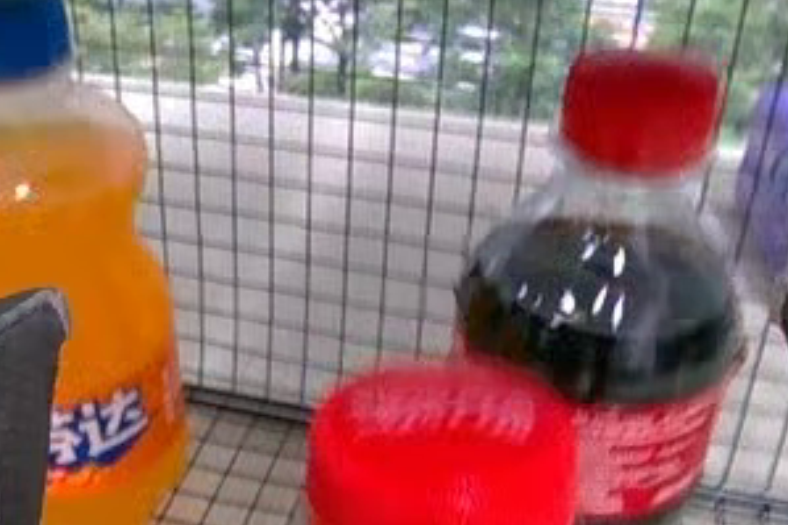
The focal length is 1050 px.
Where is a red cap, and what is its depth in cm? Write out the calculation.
Location: (444, 481)
Edges: (307, 503), (578, 503)
Size in the image = 578 - 307 = 271 px
Real size ≈ 3.2 cm
Depth = focal length × real size / size in the image = 1050 × 3.2 / 271 = 12.4 cm
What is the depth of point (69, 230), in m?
0.26
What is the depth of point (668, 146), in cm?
21.5
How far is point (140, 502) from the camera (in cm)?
31.0
